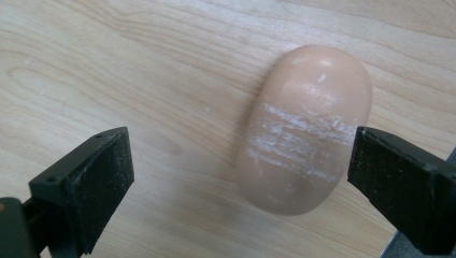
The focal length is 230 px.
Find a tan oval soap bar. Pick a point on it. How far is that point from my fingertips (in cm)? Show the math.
Where the fingertips would meet: pixel (246, 142), depth ≈ 11.2 cm
Tan oval soap bar: pixel (312, 108), depth ≈ 10.9 cm
Ahead = object depth - fingertip depth = 10.9 - 11.2 = -0.3 cm
Right of the fingertips ≈ 3.1 cm
Down from the fingertips ≈ -1.6 cm
Distance = sqrt(ahead^2 + right^2 + down^2) = sqrt((-0.3)^2 + 3.1^2 + (-1.6)^2) = 3.5 cm
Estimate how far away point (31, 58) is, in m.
0.129
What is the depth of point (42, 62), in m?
0.129
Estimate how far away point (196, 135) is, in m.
0.139
